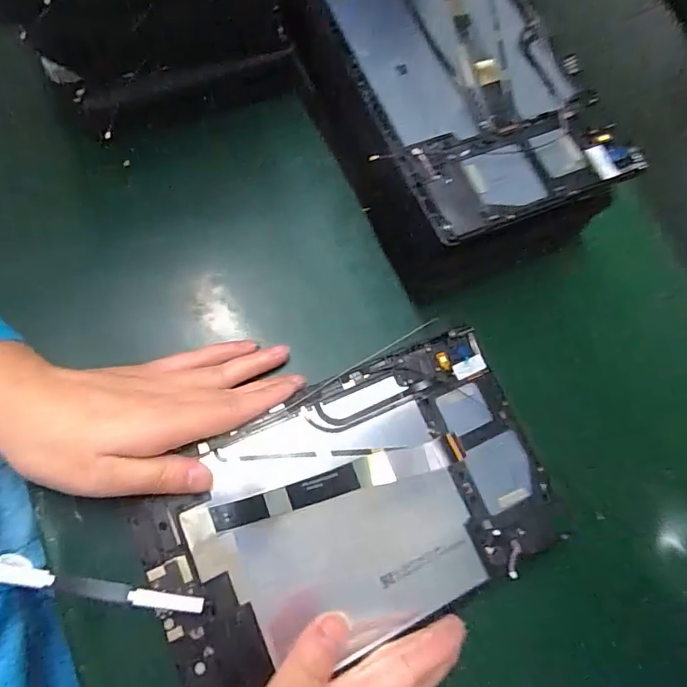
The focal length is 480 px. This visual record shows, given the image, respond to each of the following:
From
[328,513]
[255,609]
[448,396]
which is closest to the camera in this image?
[255,609]

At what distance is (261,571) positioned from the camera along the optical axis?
266mm

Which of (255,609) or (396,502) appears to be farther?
(396,502)

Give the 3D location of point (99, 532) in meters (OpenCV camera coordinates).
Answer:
(-0.139, 0.107, 0.273)

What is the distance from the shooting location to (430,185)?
282 mm

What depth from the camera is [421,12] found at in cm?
32.6

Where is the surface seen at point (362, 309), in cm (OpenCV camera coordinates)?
(2.1, -3.6, 52.4)

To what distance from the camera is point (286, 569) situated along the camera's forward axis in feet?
0.89

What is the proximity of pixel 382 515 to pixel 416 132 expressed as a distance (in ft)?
0.76

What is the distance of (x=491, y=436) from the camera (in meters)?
0.32

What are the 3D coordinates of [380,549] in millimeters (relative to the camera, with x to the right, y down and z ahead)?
(21, 120, 283)

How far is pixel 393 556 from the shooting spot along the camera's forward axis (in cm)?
28.3

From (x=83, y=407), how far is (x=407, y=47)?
11.68 inches

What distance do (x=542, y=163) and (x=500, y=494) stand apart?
0.684 feet

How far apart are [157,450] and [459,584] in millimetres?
187

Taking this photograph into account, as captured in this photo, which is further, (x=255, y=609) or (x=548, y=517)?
(x=548, y=517)

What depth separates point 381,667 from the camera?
232 mm

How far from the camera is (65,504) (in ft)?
0.89

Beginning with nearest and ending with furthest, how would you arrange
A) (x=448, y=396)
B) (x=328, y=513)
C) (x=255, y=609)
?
(x=255, y=609), (x=328, y=513), (x=448, y=396)

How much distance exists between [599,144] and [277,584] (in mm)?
330

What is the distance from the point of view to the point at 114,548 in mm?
273

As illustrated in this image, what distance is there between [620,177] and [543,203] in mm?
60

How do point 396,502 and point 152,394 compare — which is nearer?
point 152,394
